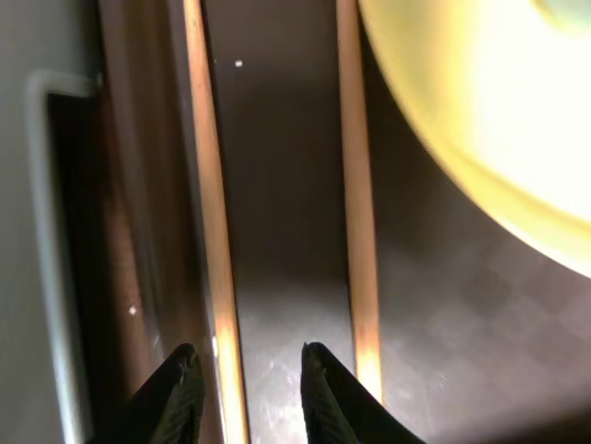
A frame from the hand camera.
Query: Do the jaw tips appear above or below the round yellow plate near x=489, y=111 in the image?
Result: below
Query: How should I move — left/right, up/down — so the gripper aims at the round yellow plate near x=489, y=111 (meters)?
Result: right by 0.062 m and up by 0.053 m
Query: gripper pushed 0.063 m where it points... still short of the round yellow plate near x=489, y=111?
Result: no
